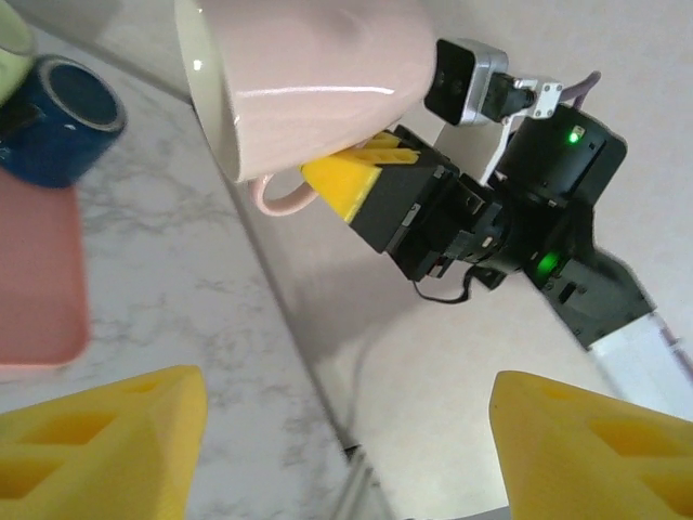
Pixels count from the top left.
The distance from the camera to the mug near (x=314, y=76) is 6.4 in.
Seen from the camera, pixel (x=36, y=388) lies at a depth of 12.4 in.
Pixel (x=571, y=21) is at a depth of 26.6 in.
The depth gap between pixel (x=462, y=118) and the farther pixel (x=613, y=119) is 16.8 in.
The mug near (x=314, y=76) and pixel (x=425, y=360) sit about 26.2 in from each other.
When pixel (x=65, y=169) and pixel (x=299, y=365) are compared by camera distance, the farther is pixel (x=299, y=365).
